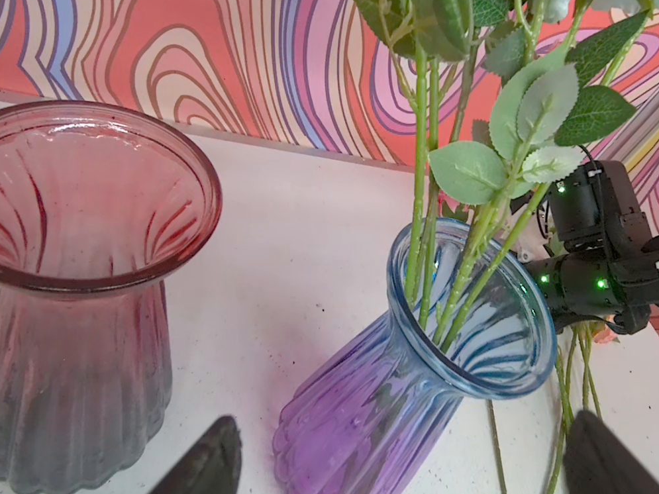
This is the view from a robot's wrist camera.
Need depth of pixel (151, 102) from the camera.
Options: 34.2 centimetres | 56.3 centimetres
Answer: 56.3 centimetres
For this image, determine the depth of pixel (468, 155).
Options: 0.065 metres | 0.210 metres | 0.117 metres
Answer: 0.210 metres
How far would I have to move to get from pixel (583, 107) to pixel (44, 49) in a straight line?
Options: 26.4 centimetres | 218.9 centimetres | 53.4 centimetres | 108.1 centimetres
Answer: 53.4 centimetres
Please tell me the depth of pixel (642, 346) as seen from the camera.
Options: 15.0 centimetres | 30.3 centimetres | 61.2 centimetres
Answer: 61.2 centimetres
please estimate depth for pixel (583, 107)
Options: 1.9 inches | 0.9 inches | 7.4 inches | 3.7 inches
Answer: 7.4 inches
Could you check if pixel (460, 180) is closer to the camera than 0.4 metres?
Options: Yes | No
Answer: Yes
